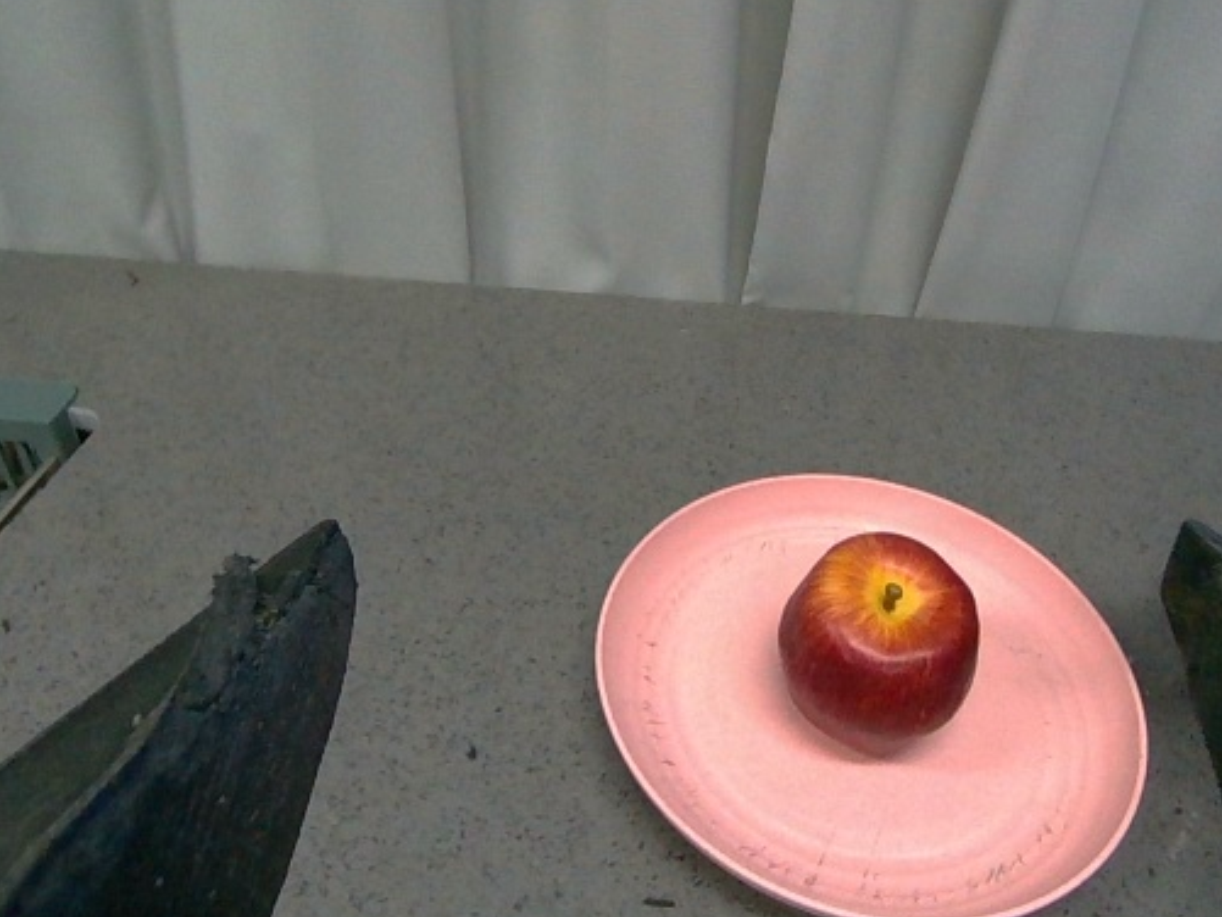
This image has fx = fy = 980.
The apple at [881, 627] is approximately 3.2 in in width.
